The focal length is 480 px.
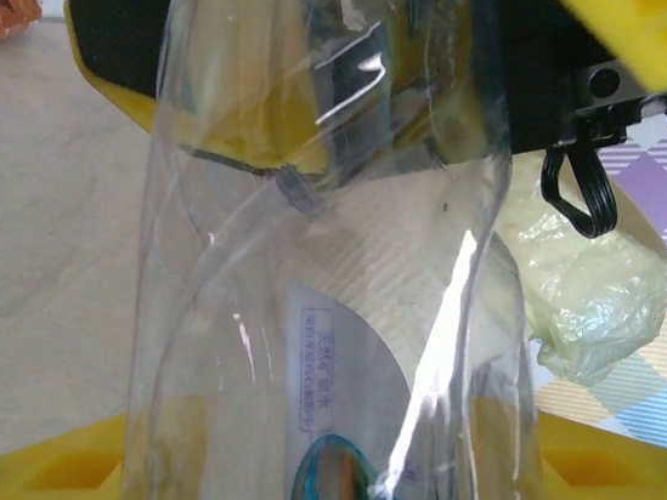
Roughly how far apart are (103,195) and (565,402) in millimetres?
664

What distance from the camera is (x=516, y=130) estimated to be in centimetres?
10.9

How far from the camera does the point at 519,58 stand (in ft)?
0.34

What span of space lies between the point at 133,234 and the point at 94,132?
145 mm

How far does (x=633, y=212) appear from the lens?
1.521 ft

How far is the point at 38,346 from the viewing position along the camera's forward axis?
1.117 ft

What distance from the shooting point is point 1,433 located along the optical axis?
295 mm

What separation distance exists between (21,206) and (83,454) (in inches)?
16.24

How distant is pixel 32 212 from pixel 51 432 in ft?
0.64

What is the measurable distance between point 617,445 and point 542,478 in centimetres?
1.6

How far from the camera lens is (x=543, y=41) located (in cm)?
10.2

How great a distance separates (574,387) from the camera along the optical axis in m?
0.68

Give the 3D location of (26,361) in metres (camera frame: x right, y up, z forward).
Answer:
(-0.215, -0.078, 0.329)

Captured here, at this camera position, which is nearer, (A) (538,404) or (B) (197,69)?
(B) (197,69)

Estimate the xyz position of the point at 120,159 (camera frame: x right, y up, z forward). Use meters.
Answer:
(-0.232, 0.099, 0.514)

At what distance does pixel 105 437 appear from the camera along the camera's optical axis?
0.07 meters

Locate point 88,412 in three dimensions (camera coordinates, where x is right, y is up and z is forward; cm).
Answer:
(-17.3, -11.4, 33.4)

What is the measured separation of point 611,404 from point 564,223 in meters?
0.47

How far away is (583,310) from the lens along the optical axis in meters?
0.33

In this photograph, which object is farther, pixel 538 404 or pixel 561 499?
pixel 538 404

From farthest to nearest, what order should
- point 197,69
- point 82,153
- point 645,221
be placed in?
point 82,153, point 645,221, point 197,69

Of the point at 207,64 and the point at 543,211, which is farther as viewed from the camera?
the point at 543,211

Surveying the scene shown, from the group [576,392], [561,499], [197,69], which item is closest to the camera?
[561,499]
